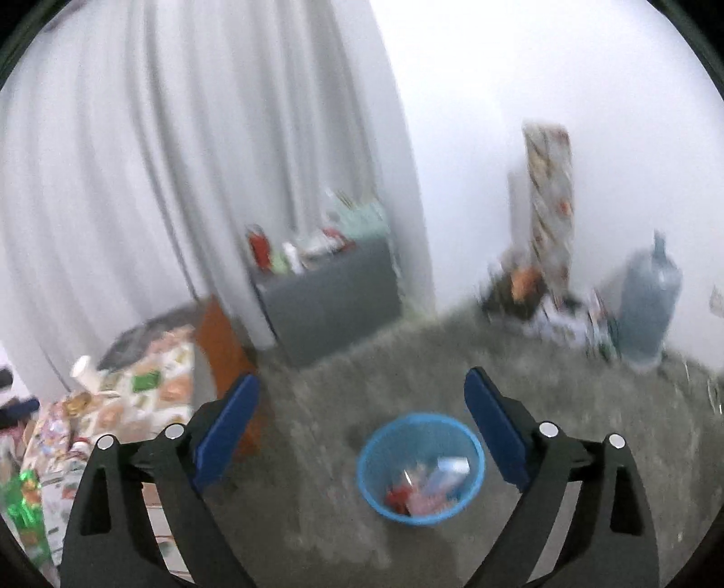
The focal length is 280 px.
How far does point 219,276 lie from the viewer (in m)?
1.100

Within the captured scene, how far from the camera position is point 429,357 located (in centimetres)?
104.3

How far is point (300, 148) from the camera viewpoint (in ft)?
3.718

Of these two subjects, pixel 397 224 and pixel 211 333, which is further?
pixel 397 224

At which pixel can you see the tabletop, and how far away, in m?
[150, 398], 0.402 m

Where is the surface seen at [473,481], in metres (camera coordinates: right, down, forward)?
(0.214, 0.336, 0.405)

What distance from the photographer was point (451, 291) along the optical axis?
4.040 ft

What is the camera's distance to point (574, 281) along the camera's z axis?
38.12 inches

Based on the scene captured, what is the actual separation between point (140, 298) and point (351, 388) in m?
1.034

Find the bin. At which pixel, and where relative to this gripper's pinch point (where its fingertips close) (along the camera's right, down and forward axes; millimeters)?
(421,468), offset (154, 380, 455)

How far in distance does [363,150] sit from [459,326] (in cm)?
94.9

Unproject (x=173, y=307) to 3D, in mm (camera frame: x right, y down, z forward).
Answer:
(-839, 35, 1073)

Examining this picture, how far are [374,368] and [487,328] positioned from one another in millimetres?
505

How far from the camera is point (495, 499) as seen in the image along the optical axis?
19.46 inches

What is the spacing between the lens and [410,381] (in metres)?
0.955

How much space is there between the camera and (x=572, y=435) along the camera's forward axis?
54.8 centimetres

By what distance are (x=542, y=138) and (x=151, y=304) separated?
1763 mm

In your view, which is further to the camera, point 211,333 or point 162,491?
point 211,333
